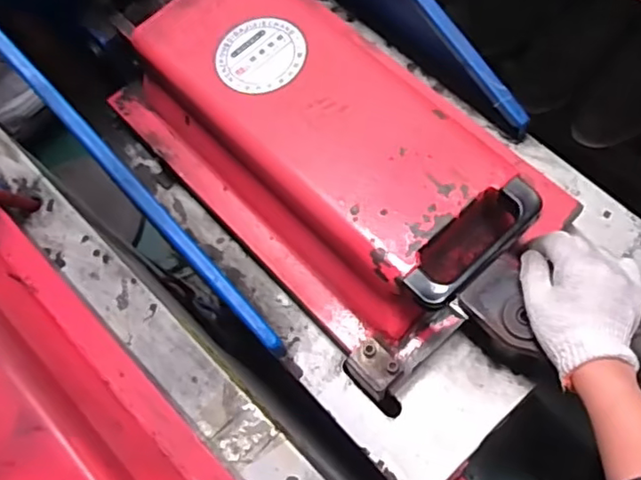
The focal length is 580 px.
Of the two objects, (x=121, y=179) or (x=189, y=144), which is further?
(x=189, y=144)

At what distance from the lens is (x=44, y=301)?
65.7 cm

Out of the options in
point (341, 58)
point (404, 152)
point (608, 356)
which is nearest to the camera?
point (608, 356)

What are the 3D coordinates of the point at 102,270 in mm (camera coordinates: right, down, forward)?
(-262, 40, 714)

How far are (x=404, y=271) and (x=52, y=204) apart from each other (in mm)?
490

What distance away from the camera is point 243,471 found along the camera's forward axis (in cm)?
59.2

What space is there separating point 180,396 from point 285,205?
0.785 ft

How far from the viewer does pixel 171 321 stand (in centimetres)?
67.6

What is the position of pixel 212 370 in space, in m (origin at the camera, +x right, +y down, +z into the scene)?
(-0.120, 0.147, 0.641)

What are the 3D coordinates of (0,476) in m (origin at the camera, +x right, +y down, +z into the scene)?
(-0.269, 0.200, 0.482)

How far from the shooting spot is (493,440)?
4.385 ft

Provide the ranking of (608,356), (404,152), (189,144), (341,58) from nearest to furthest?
(608,356), (404,152), (341,58), (189,144)

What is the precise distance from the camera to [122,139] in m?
0.771

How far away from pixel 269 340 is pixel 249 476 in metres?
0.142

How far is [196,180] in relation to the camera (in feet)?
2.298

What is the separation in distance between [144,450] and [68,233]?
31.8cm

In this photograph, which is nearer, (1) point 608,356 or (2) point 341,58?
(1) point 608,356

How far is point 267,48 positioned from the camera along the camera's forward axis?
0.638 metres

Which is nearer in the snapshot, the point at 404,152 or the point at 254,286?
the point at 404,152

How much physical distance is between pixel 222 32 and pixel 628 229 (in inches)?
19.48

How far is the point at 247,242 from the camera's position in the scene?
663 mm

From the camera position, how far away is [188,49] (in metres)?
0.658

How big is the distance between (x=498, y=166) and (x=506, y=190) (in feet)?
0.083
